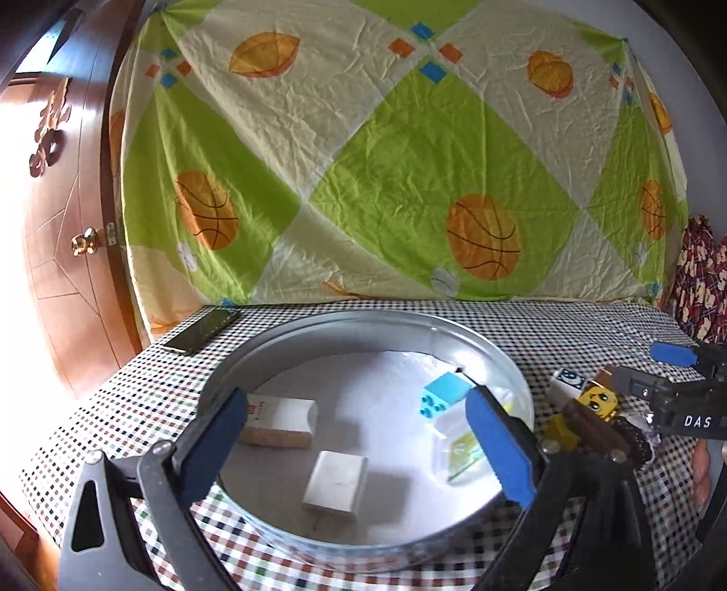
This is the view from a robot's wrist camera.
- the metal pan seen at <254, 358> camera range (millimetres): 274
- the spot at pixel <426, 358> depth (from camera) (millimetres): 321
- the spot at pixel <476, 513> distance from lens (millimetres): 99
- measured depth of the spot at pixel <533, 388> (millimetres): 270
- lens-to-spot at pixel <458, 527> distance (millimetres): 97
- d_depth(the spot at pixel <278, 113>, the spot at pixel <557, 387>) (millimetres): 144
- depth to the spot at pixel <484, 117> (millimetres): 359
